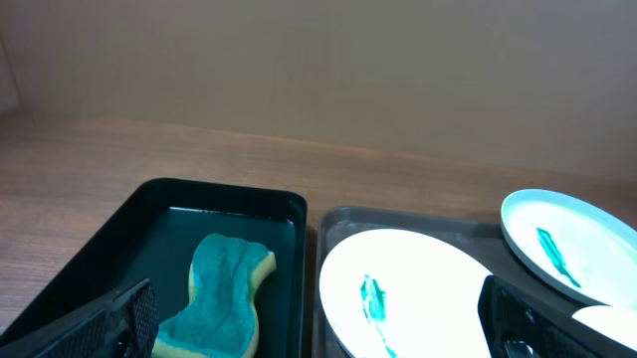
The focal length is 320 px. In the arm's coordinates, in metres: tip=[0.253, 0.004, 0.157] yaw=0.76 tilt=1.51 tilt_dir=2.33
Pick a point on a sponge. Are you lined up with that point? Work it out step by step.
Sponge: at (211, 329)
Going straight down, the gripper lands: below the picture
Gap right in the picture ≈ -0.056 m
Gap up in the picture ≈ 0.077 m
Picture right, in the arm's axes = (cos(yaw), sin(yaw)) = (cos(0.76), sin(0.76)) = (0.725, 0.689)
Picture up, in the arm's axes = (-sin(yaw), cos(yaw)) = (-0.689, 0.725)
Move = gap right · picture right + gap up · picture up = -0.056 · (0.725, 0.689) + 0.077 · (-0.689, 0.725) = (-0.094, 0.017) m
Target = tip + move = (0.253, 0.004) + (-0.094, 0.017) = (0.159, 0.021) m
Length of the move = √((-0.094)² + 0.017²) = 0.096 m
Lined up (within 0.02 m)? 0.096 ≥ 0.02, so no
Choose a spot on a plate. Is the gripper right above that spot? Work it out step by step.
Plate: at (392, 269)
Going straight down, the gripper lands: below the picture
Gap right in the picture ≈ 0.101 m
Gap up in the picture ≈ 0.182 m
Picture right, in the arm's axes = (cos(yaw), sin(yaw)) = (cos(0.76), sin(0.76)) = (0.725, 0.689)
Picture up, in the arm's axes = (-sin(yaw), cos(yaw)) = (-0.689, 0.725)
Move = gap right · picture right + gap up · picture up = 0.101 · (0.725, 0.689) + 0.182 · (-0.689, 0.725) = (-0.052, 0.202) m
Target = tip + move = (0.253, 0.004) + (-0.052, 0.202) = (0.201, 0.206) m
Length of the move = √((-0.052)² + 0.202²) = 0.209 m
Lined up (within 0.02 m)? 0.209 ≥ 0.02, so no
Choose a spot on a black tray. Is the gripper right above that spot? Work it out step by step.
Black tray: at (175, 210)
Going straight down, the gripper lands: below the picture
Gap right in the picture ≈ -0.148 m
Gap up in the picture ≈ 0.244 m
Picture right, in the arm's axes = (cos(yaw), sin(yaw)) = (cos(0.76), sin(0.76)) = (0.725, 0.689)
Picture up, in the arm's axes = (-sin(yaw), cos(yaw)) = (-0.689, 0.725)
Move = gap right · picture right + gap up · picture up = -0.148 · (0.725, 0.689) + 0.244 · (-0.689, 0.725) = (-0.275, 0.075) m
Target = tip + move = (0.253, 0.004) + (-0.275, 0.075) = (-0.022, 0.079) m
Length of the move = √((-0.275)² + 0.075²) = 0.285 m
Lined up (within 0.02 m)? 0.285 ≥ 0.02, so no
